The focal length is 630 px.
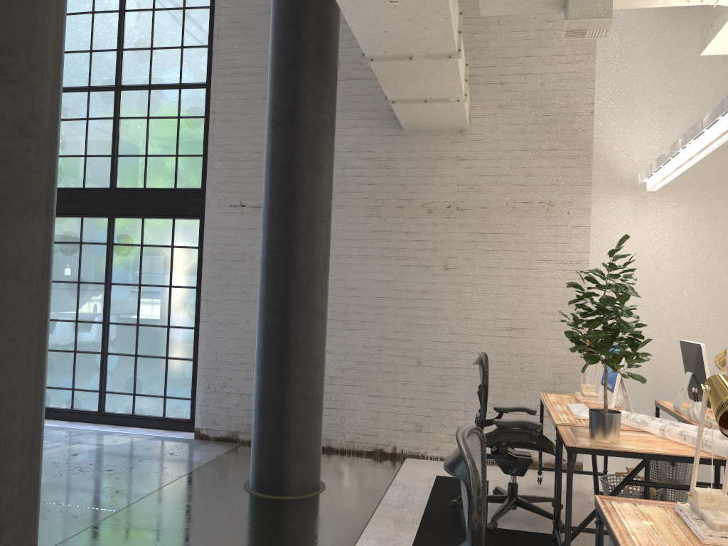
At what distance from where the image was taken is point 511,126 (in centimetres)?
564

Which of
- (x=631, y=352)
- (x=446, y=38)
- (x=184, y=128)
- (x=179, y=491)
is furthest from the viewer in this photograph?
(x=184, y=128)

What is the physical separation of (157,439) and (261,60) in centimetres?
381

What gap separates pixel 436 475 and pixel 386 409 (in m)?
0.82

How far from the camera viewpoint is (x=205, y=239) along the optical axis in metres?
6.21

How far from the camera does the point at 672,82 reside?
5380mm

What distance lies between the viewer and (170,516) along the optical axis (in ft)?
13.1

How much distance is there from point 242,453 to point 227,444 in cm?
36

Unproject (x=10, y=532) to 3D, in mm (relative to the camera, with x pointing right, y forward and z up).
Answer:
(-942, 1679, -664)

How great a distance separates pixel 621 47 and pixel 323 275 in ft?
10.9

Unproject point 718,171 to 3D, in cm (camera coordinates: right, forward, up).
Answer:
(297, 528, 93)

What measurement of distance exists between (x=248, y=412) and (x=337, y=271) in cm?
161

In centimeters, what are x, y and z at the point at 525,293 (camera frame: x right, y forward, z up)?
(142, 557, -9)

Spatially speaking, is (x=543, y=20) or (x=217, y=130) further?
(x=217, y=130)

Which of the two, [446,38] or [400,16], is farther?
[446,38]

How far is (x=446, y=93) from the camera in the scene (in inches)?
187

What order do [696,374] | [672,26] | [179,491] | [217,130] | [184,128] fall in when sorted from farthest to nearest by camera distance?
[184,128], [217,130], [672,26], [179,491], [696,374]

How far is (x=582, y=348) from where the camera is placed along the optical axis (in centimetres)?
317

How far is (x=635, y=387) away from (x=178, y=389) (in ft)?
14.5

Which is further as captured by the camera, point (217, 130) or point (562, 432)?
point (217, 130)

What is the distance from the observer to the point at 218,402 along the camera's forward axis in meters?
6.13

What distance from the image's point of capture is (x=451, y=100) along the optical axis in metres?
4.88

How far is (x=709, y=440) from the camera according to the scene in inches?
120
